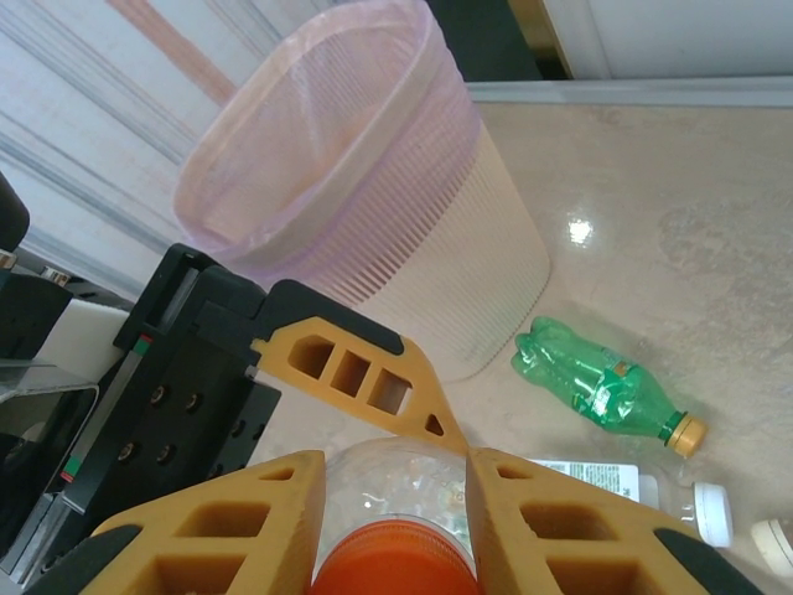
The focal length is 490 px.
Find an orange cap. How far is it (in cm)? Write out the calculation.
Pixel: (389, 557)
Edges: (328, 557), (462, 557)
Apparent size = 462 - 328 = 134 px
Physical size: about 2.2 cm
Depth = focal length * physical size / apparent size = 490 * 2.2 / 134 = 8.0 cm
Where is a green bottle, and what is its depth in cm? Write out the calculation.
Pixel: (607, 387)
Edges: (590, 419), (627, 360)
Apparent size = sqrt((627 - 590)^2 + (419 - 360)^2) = 70 px
Physical size: about 5.7 cm
Depth = focal length * physical size / apparent size = 490 * 5.7 / 70 = 39.9 cm
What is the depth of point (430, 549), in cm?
7.9
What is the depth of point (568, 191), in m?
0.577
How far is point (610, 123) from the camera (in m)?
0.590
